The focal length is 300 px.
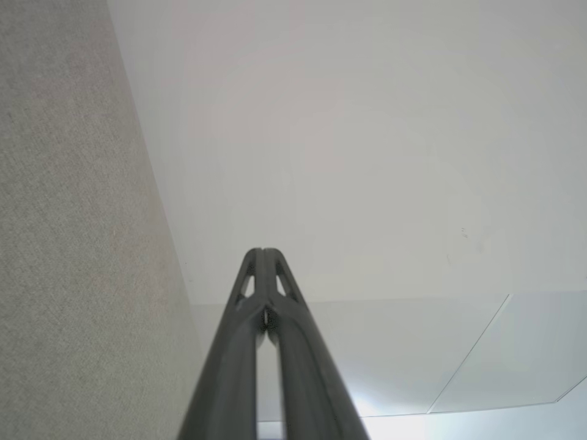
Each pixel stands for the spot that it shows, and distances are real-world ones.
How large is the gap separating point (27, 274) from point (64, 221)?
0.038 meters

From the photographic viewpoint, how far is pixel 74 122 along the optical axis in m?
0.179

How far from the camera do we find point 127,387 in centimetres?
24.9

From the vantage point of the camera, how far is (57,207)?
164 millimetres

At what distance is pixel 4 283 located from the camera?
0.132 m

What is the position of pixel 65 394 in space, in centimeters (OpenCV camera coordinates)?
(-14.4, 11.1, 17.5)

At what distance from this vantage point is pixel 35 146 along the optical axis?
0.483 feet

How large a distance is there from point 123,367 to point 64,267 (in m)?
0.119

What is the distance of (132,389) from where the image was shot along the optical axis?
0.854 ft

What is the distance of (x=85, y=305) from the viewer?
0.192 m

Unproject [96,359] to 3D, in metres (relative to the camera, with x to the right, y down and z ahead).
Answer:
(-0.143, 0.102, 0.205)

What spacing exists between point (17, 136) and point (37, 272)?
74 millimetres

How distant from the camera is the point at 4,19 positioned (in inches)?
4.95

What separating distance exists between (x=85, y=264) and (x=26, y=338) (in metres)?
0.057

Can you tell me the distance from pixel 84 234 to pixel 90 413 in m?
0.129

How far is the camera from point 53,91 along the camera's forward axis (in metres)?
0.159

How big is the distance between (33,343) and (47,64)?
160 millimetres

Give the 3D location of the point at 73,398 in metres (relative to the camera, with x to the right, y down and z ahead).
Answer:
(-0.144, 0.118, 0.181)
